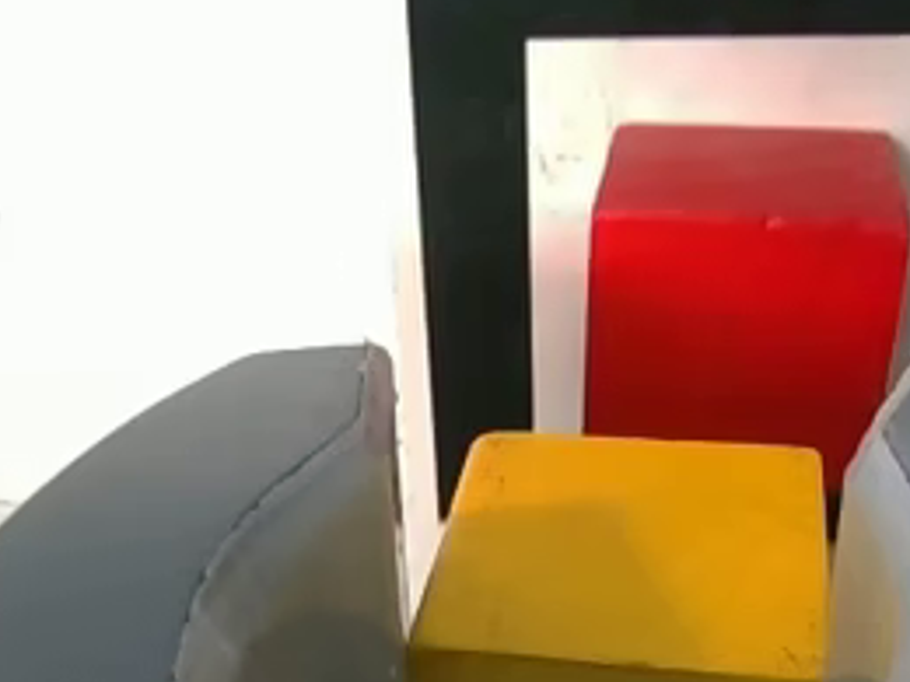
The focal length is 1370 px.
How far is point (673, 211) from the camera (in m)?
0.176
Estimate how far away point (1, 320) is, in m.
0.256
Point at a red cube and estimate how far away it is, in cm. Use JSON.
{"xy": [750, 246], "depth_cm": 17.3}
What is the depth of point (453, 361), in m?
0.237
